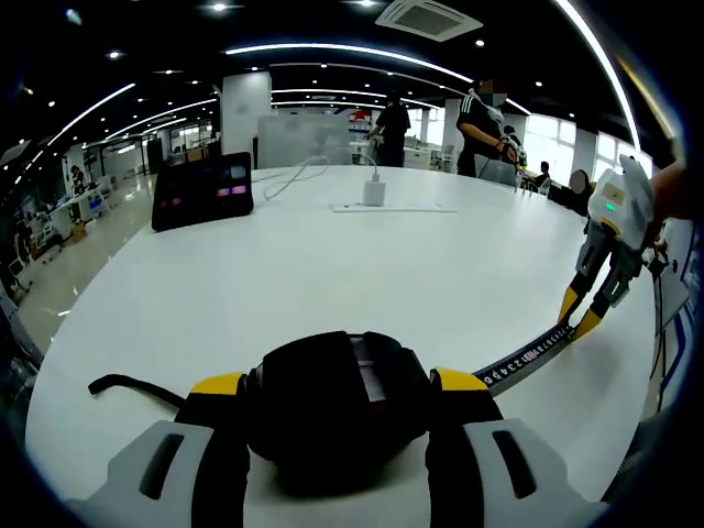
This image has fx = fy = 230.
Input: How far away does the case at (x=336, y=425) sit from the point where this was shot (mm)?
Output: 63 mm
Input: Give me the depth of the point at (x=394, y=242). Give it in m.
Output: 0.349 m
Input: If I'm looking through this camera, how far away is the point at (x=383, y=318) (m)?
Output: 0.215 m
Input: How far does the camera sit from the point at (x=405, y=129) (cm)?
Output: 243.4 cm
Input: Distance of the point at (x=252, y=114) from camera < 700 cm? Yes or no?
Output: yes
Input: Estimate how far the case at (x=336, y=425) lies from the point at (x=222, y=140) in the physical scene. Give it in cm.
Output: 499.6 cm
